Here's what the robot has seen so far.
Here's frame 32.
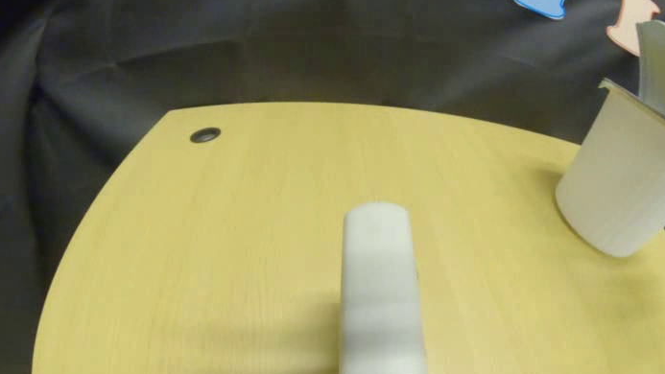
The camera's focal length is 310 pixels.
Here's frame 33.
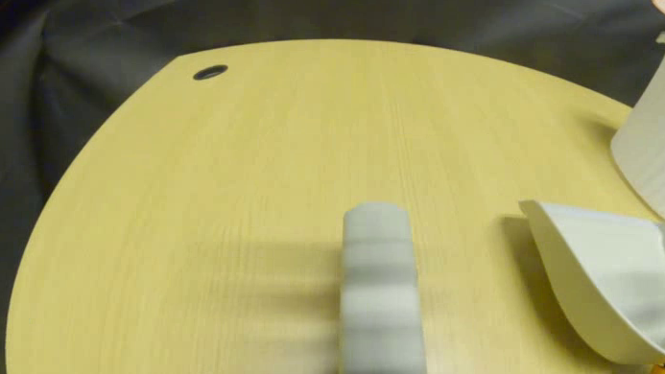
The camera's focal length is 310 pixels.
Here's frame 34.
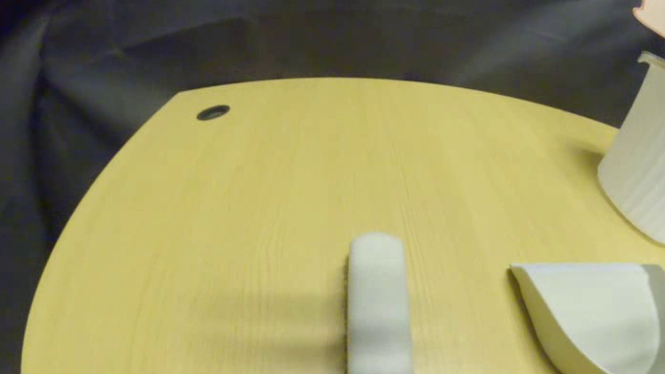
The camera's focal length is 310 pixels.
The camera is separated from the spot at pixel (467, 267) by 0.207 m.
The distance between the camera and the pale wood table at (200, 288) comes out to 0.206 m.
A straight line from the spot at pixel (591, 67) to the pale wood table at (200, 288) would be 0.780 m long.
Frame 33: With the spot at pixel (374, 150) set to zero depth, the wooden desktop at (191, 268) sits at -0.089 m.
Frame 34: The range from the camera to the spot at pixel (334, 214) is 0.256 m.
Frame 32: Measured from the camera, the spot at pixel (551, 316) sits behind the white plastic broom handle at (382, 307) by 0.170 m.
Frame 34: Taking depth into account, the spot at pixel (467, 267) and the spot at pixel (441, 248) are 0.026 m apart.
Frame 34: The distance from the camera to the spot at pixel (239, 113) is 0.429 m.
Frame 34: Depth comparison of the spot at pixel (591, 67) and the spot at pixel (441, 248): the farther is the spot at pixel (591, 67).
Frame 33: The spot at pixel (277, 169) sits 0.297 m from the camera.
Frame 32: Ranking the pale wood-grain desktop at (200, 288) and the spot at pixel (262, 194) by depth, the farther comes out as the spot at pixel (262, 194).
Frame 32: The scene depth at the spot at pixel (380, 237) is 0.155 m.
